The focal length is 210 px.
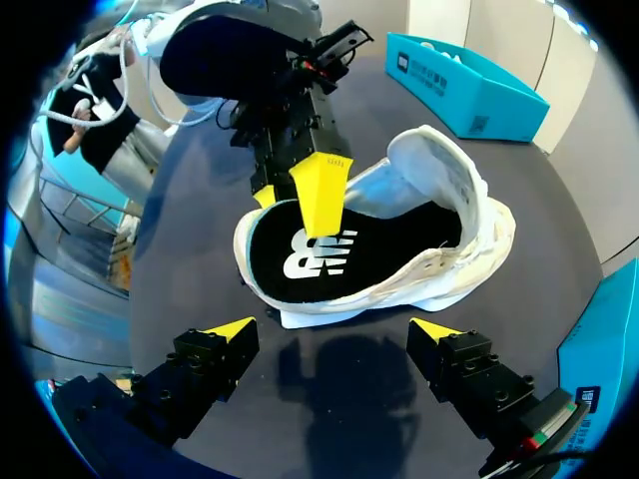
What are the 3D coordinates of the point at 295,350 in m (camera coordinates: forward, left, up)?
(0.192, 0.039, -0.106)

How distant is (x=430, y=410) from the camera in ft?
0.498

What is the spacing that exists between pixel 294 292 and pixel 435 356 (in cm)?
8.6

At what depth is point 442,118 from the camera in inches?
12.94

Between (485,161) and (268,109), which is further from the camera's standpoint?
(485,161)

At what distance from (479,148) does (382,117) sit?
7.84 inches

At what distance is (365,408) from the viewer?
0.162 metres

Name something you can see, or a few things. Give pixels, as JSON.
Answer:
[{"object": "shoe", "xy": [439, 230]}]

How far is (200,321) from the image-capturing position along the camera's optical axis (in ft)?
0.678

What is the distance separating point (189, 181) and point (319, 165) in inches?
13.87

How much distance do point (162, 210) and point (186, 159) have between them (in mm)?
132

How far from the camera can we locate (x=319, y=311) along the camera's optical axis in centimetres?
13.4

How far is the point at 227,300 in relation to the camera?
217 millimetres

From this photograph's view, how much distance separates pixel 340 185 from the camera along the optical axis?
0.097m

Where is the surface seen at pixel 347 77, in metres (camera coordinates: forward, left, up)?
(0.441, -0.040, 0.463)

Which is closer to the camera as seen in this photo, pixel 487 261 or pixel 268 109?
pixel 268 109

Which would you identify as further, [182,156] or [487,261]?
[182,156]

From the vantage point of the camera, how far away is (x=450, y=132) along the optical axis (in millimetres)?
319
